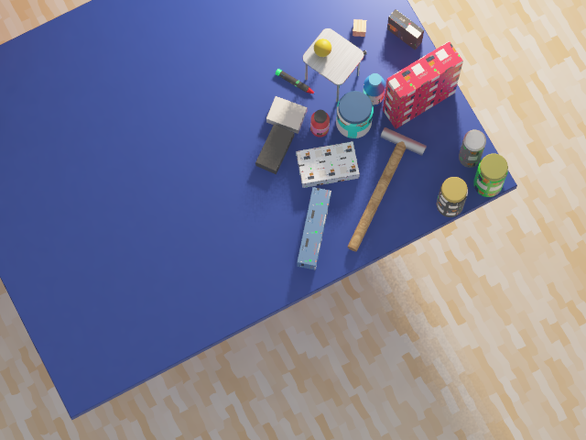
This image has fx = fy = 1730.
**Question:** Taking depth into account, what's the distance between the block at (359, 27) and pixel (583, 387) in centimeters? Roughly is fine. Tell me briefly.
**Answer:** 120 cm

**Question:** Depth to the block at (359, 27), please. (Unit: centimeters) Roughly is fine. Tell me briefly.
**Answer:** Looks like 421 cm.

**Question:** please estimate depth for the bottle at (320, 123)
(Unit: centimeters) Roughly is fine. Tell me briefly.
**Answer:** Around 409 cm.

**Question:** For this image, determine the depth of pixel (371, 274). (Unit: centimeters) Roughly is fine. Answer in a sentence.
**Answer:** It's 476 cm away.

**Question:** Distance of the jar at (491, 175) from the lens in centimeters? Roughly is fine. Tell me briefly.
**Answer:** 399 cm.

**Question:** Is pixel (583, 387) farther from the camera than pixel (96, 373), or is it the other way around? Answer in a sentence.
**Answer:** Pixel (583, 387) is farther.

**Question:** Report the depth value at the box at (275, 148). (Unit: centimeters) Roughly is fine. Answer in a sentence.
**Answer:** The box at (275, 148) sits about 413 cm away.

